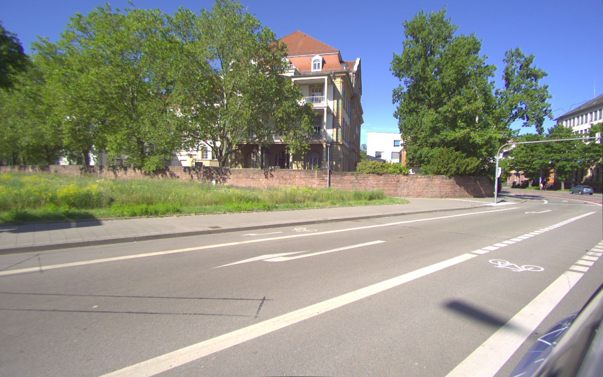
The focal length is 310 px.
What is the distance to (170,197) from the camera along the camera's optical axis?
13.5 metres

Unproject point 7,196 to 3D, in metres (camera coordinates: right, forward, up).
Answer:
(-9.36, 10.06, -0.37)

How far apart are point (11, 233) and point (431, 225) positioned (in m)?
12.8

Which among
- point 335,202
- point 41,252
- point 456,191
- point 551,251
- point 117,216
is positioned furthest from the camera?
point 456,191

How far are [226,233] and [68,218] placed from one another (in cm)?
494

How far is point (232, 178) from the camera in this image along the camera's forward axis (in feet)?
106

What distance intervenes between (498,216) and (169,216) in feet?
49.5

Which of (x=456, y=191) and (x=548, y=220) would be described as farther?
(x=456, y=191)

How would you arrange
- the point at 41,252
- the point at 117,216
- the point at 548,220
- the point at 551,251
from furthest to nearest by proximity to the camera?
the point at 548,220, the point at 117,216, the point at 551,251, the point at 41,252

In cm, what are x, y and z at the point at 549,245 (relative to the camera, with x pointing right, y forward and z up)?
(650, 804, -150)

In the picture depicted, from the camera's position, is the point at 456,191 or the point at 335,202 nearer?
the point at 335,202

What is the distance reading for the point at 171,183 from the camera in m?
20.9

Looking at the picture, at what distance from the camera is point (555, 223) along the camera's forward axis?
12959mm

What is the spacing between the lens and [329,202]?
17540mm

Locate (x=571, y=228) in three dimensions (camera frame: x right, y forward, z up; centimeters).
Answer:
(1014, 1153, -154)

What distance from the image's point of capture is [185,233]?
29.0 feet

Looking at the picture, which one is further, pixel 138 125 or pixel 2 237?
pixel 138 125

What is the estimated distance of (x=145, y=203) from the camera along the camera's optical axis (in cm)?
1145

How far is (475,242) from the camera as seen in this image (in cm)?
826

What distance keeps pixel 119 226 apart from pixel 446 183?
101 feet

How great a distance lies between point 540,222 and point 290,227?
10.9m

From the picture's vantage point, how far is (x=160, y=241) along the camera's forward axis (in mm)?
7925

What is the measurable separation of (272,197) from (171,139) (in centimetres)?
2309
